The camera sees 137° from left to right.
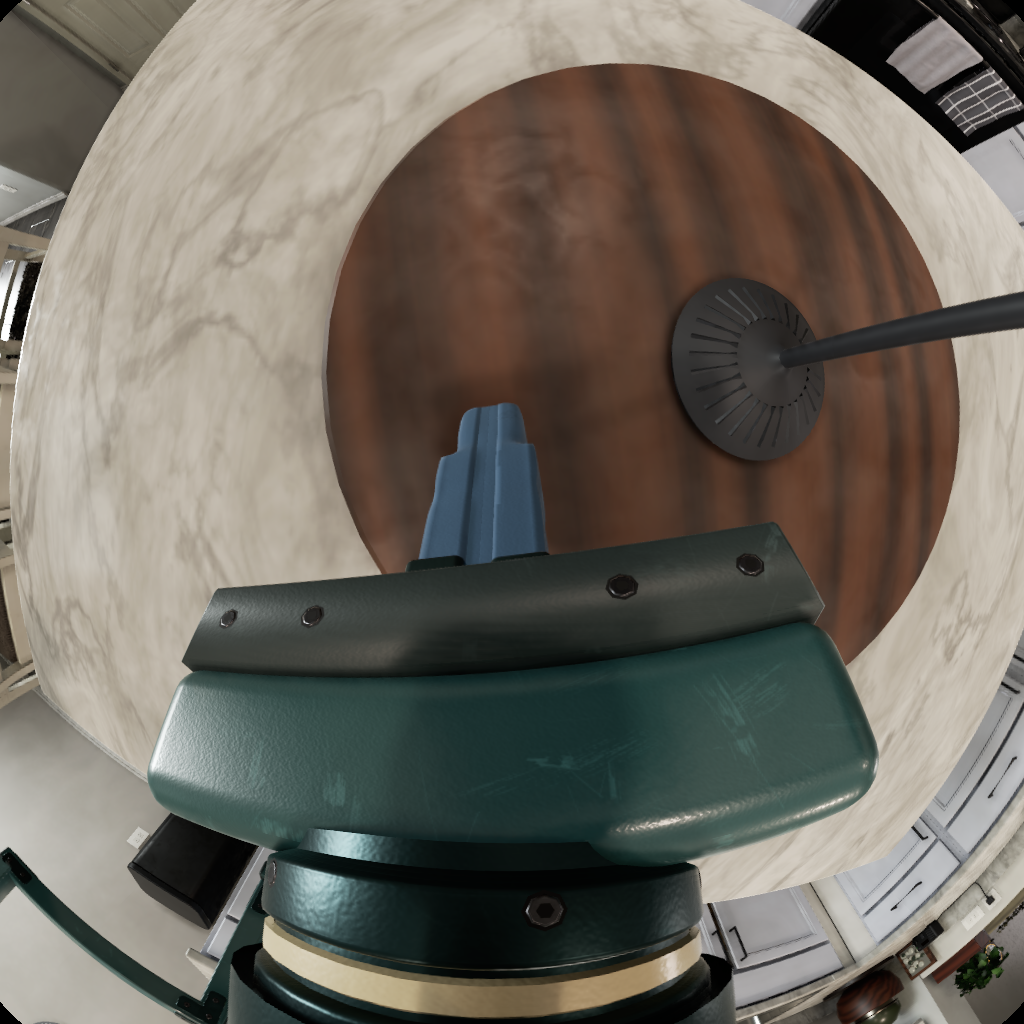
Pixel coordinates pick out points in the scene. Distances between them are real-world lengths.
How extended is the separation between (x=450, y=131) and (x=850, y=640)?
1.214 feet

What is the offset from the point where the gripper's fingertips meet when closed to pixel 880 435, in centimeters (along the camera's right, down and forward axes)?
(21.9, -1.5, 3.0)

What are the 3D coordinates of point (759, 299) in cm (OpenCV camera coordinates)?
(11.5, -9.8, 15.8)

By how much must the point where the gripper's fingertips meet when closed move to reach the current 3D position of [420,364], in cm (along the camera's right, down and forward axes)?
(-3.4, -3.6, 2.8)

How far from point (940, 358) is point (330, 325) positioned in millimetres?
372

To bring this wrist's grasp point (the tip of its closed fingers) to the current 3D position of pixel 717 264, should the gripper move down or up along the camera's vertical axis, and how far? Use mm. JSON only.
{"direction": "up", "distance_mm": 91}

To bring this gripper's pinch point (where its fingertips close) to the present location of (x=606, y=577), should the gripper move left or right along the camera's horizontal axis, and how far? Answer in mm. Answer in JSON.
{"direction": "right", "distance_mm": 20}

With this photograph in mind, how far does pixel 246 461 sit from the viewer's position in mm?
217

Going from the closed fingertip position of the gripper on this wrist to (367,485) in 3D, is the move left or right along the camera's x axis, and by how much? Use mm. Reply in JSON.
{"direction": "left", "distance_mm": 60}

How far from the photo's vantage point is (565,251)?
0.551 feet

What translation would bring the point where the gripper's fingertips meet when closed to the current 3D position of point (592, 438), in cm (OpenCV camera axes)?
(4.1, -0.3, 3.3)

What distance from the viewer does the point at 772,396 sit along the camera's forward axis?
158 millimetres

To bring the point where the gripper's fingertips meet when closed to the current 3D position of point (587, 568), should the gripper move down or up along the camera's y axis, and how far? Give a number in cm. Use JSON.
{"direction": "down", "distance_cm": 3.8}

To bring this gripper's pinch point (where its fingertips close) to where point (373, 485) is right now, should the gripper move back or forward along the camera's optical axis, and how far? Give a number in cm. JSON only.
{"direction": "forward", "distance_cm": 3.7}

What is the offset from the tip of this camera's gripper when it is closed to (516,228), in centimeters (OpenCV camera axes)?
(0.8, -10.1, 1.6)

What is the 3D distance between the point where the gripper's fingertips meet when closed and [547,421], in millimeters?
39

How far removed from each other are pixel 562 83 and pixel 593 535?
9.77 inches

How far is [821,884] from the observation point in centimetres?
101.9

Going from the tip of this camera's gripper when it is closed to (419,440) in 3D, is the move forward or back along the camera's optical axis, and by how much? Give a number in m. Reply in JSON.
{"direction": "forward", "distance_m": 0.033}

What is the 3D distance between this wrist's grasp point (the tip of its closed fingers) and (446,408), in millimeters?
41
